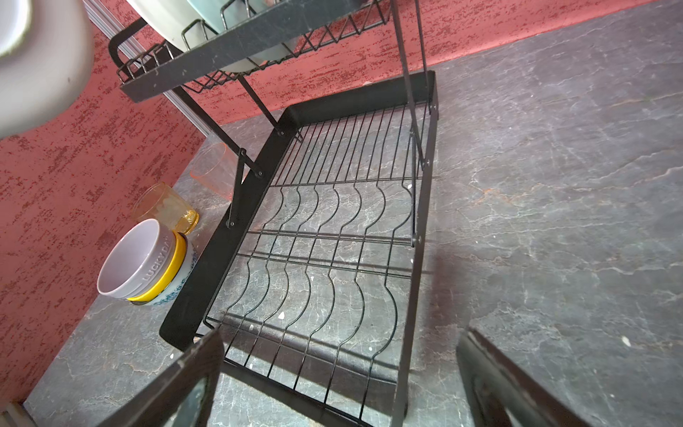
### Camera-to-surface at x=539, y=111 range in millimeters? Digits only.
319

### What's the z-distance of the surface at x=274, y=405 from the camera in millimeters? Digits only.
261

### Which is further off, the surface at x=547, y=132 or the surface at x=539, y=217?
surface at x=547, y=132

### Depth reading at the surface at x=319, y=223 in millimeters? Digits only.
348

### what is distance of the surface at x=138, y=20 to the camera
Use millimeters. Digits only.
255

